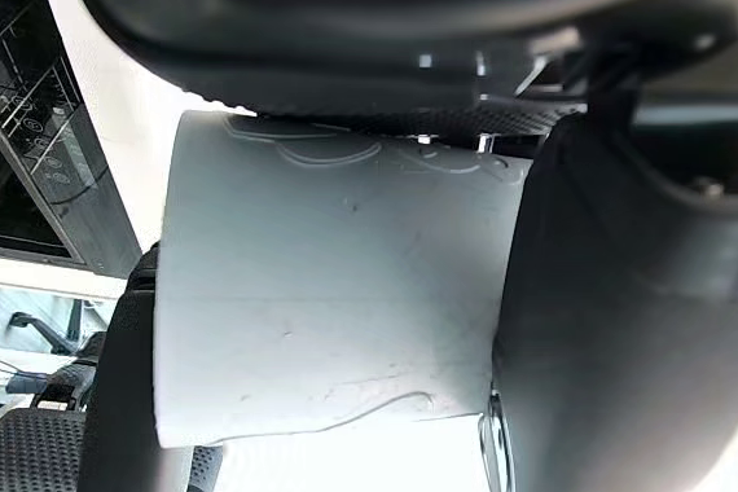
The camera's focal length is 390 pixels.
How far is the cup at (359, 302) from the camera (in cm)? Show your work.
Physical size ≈ 5.2 cm
Endpoints: (157, 274), (496, 322)
Size in pixels = √((496 − 157)² + (322 − 274)²) = 342 px
Depth = focal length × physical size / size in pixels = 390 × 5.2 / 342 = 5.9 cm
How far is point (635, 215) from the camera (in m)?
0.040
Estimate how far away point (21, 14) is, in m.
0.264
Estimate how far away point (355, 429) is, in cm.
6.1
